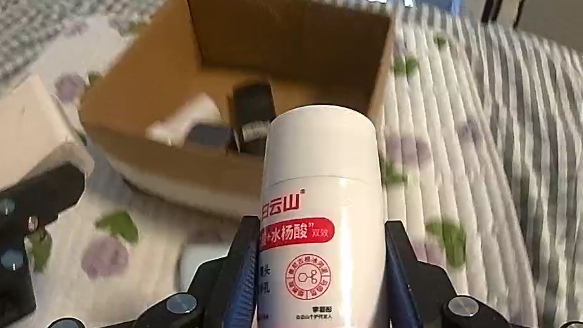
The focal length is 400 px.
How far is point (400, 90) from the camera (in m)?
0.44
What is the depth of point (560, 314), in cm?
20.6
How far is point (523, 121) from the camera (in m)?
0.41
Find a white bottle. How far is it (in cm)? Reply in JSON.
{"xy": [320, 244], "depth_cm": 9.5}
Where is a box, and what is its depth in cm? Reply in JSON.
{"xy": [205, 42], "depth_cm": 42.9}
